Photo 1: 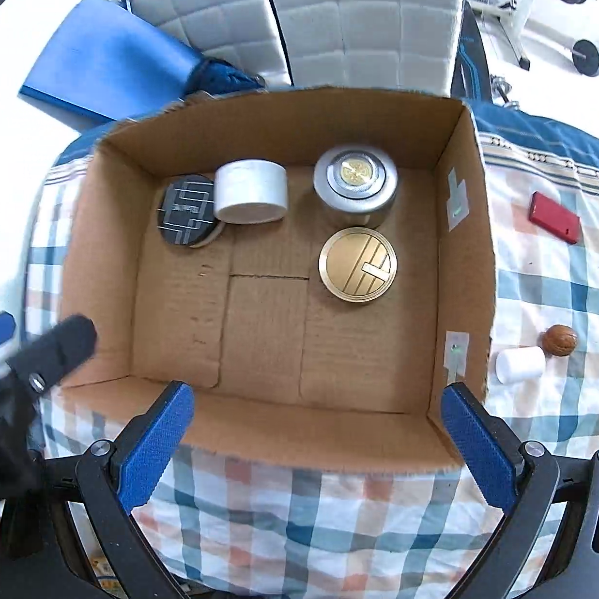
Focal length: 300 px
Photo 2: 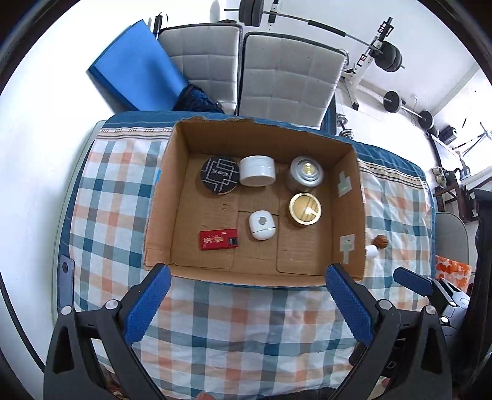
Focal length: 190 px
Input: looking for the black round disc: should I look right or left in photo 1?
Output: Left.
